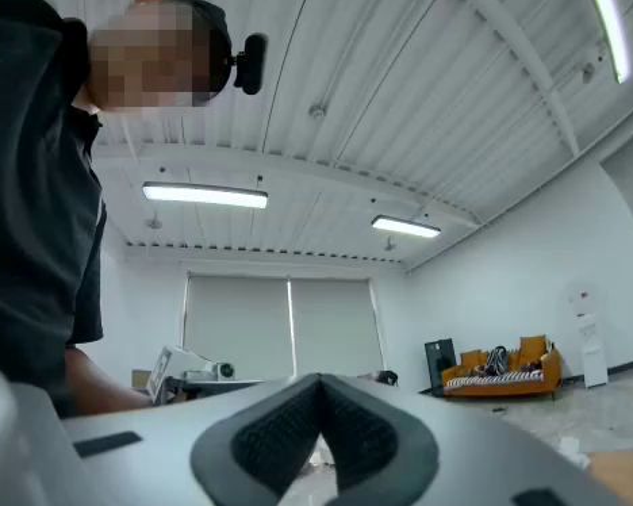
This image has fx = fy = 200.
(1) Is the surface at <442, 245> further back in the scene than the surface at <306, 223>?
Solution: Yes.
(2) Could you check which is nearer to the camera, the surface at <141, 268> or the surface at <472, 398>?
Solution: surface at <472, 398>
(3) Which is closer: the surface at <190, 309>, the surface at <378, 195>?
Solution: surface at <378, 195>
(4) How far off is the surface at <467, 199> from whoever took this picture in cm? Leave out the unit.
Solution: 263
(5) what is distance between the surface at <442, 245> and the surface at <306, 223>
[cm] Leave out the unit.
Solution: 273
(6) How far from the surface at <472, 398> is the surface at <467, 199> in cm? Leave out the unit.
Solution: 313
